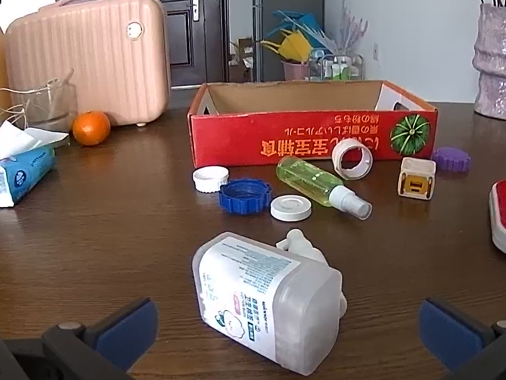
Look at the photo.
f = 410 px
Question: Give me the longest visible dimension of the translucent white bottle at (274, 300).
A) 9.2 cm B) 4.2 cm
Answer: A

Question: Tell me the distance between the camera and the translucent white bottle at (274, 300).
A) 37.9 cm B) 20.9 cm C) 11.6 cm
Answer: B

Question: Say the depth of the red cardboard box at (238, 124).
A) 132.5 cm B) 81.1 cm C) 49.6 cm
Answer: C

